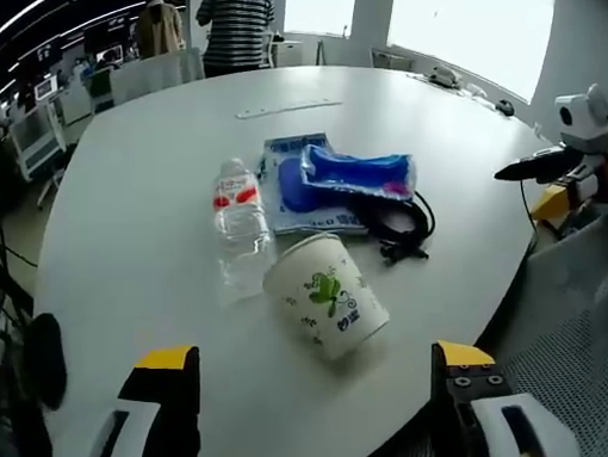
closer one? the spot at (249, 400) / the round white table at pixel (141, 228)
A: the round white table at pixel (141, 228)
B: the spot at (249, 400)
B
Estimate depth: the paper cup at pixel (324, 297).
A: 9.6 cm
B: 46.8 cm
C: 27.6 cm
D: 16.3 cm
D
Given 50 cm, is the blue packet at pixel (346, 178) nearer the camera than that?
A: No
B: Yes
B
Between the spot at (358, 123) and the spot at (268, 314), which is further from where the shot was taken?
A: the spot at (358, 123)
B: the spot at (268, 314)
A
